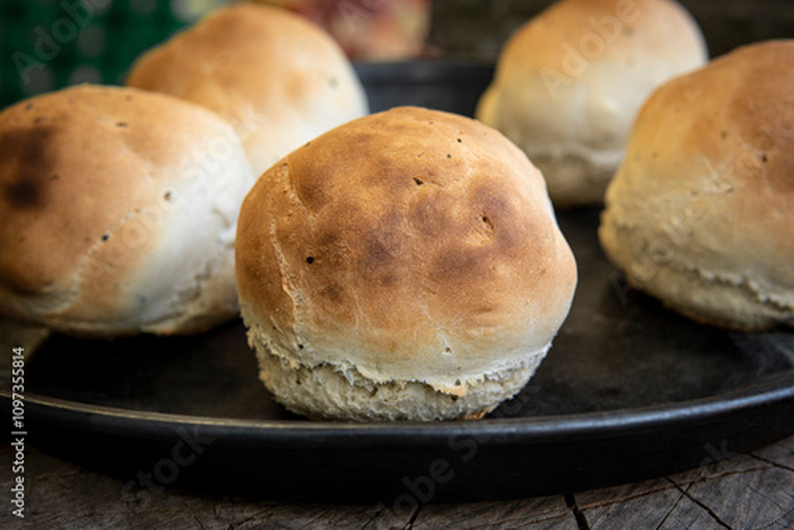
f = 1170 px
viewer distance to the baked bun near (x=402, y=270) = 283 millimeters
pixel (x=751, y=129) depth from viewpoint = 341 millimeters
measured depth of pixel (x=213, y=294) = 352 millimeters
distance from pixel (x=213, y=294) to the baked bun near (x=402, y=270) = 89 millimeters
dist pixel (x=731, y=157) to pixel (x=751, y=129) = 10 millimeters
